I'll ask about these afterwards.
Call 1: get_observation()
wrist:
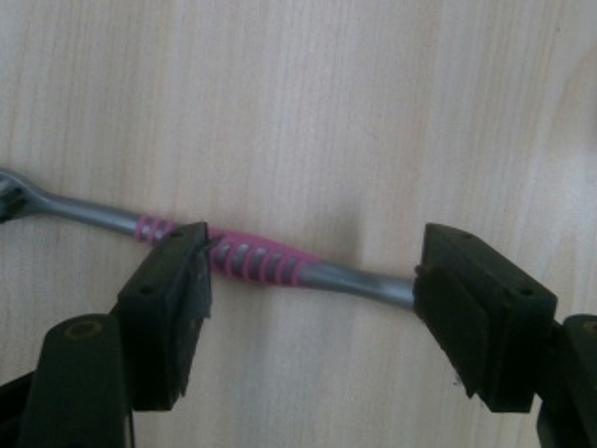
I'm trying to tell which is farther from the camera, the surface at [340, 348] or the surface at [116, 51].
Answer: The surface at [340, 348]
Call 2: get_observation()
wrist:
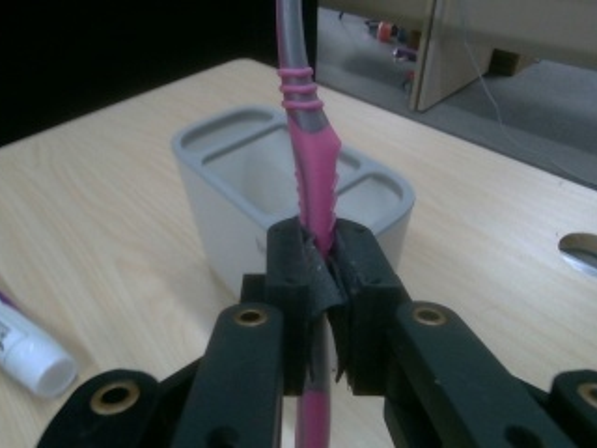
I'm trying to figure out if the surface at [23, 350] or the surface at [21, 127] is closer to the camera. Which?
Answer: The surface at [23, 350]
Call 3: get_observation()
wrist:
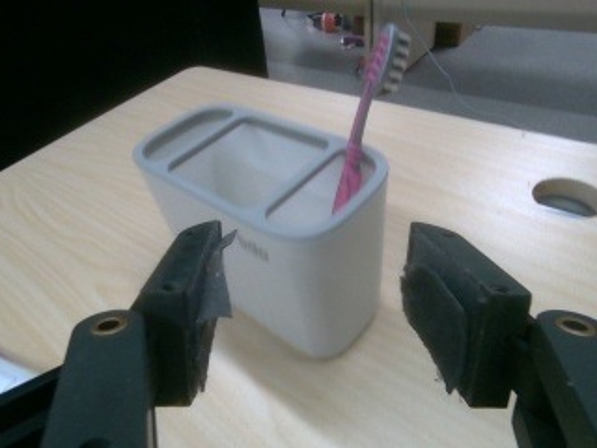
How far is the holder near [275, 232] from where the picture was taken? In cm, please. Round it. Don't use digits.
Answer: Eighteen centimetres
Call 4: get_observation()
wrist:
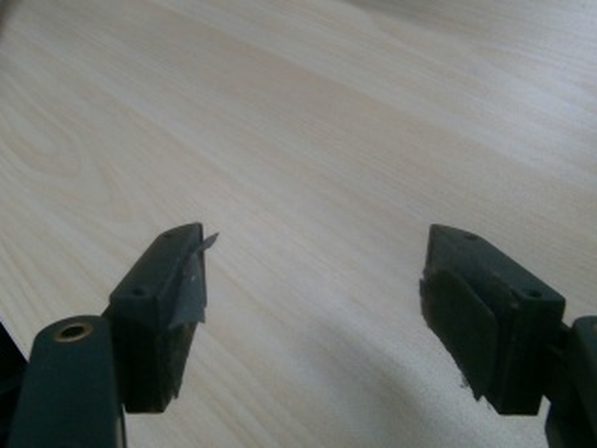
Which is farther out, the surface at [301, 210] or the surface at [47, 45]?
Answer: The surface at [47, 45]
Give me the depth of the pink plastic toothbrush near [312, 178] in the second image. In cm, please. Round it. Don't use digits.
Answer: Nine centimetres
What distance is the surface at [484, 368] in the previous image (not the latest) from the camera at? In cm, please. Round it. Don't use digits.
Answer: Seven centimetres
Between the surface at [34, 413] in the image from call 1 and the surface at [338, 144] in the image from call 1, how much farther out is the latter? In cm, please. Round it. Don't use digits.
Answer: Eight centimetres
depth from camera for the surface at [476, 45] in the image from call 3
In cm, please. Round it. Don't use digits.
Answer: Two hundred centimetres
